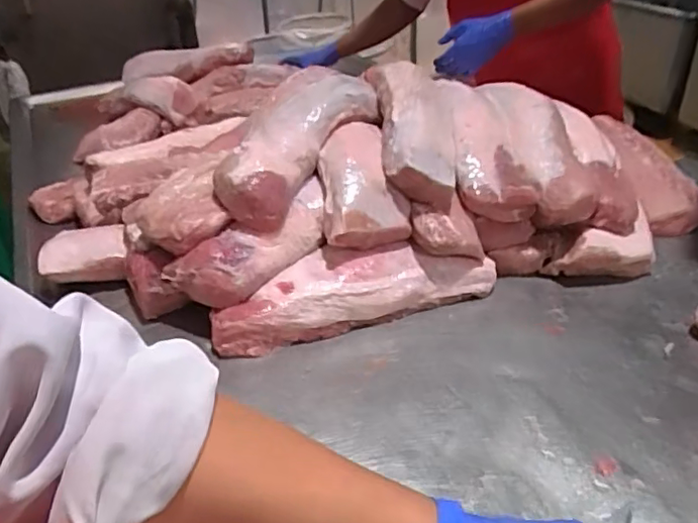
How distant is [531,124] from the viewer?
3.390 feet

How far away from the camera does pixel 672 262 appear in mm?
1012

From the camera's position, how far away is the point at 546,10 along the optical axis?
1.438 meters

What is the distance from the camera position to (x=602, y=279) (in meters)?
0.966

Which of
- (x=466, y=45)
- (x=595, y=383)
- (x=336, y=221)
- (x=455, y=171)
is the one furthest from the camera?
(x=466, y=45)

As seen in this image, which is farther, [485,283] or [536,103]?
[536,103]

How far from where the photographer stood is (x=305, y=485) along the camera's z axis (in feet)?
1.033

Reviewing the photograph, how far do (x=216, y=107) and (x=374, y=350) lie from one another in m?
1.132

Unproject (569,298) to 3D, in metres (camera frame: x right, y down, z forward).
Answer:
(0.342, 0.057, 0.937)

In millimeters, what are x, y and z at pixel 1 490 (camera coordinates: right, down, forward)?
(-151, 100, 255)

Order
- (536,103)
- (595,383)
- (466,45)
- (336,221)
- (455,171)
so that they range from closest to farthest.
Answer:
(595,383)
(336,221)
(455,171)
(536,103)
(466,45)

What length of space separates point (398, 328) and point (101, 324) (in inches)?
23.23

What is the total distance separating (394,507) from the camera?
0.319 m

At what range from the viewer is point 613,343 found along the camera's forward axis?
82.1 cm

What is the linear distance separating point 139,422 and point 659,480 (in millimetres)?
561

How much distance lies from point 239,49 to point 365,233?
3.592 feet

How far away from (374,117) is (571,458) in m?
0.635

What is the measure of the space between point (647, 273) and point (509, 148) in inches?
11.75

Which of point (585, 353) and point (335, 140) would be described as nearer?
point (585, 353)

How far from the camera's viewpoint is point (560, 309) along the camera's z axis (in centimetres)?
90.2

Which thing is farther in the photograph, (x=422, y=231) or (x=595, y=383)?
(x=422, y=231)

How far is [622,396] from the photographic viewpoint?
28.55 inches

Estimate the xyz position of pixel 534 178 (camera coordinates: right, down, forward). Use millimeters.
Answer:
(293, -132, 951)
